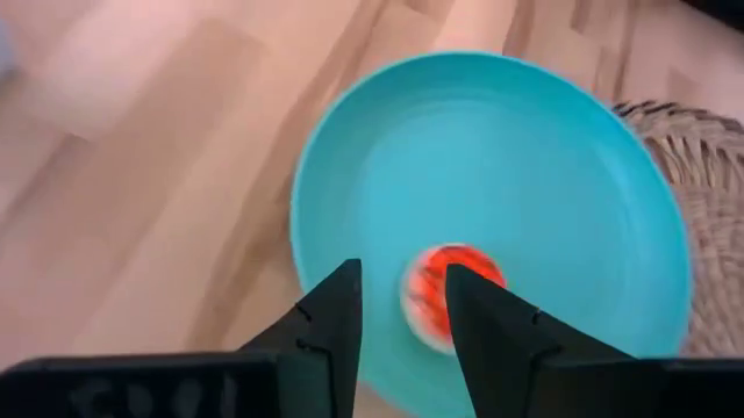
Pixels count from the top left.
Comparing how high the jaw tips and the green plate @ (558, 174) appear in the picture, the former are lower.
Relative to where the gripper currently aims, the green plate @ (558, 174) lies 9.4 cm to the right and 0.3 cm up.
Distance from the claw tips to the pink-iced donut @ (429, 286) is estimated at 5.7 cm.
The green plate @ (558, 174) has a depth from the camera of 21.5 cm.
